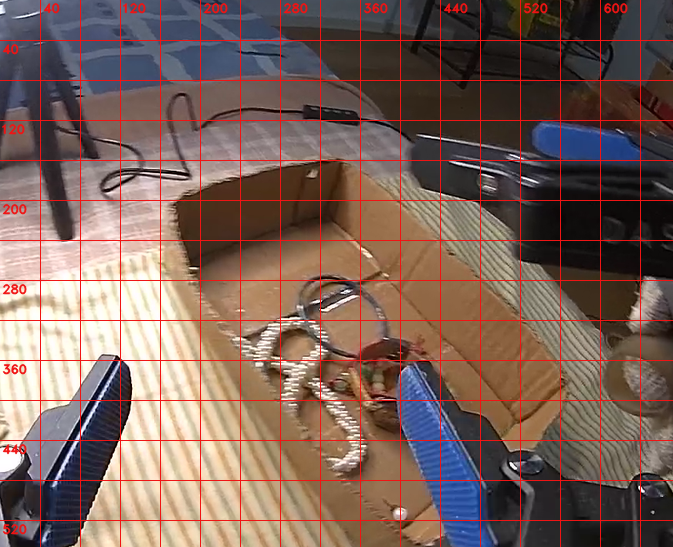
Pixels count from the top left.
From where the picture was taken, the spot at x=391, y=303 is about 374 mm away.
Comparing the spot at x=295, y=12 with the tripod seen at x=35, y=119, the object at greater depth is the spot at x=295, y=12.
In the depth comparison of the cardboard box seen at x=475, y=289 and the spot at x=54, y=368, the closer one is the spot at x=54, y=368.
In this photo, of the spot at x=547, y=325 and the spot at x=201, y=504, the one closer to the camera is the spot at x=201, y=504.
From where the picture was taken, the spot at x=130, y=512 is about 216 mm away.
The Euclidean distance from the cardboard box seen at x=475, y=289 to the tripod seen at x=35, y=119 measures 346 mm.
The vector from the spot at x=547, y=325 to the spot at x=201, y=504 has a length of 336 mm.
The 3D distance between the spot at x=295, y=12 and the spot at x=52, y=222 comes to 1768 mm.
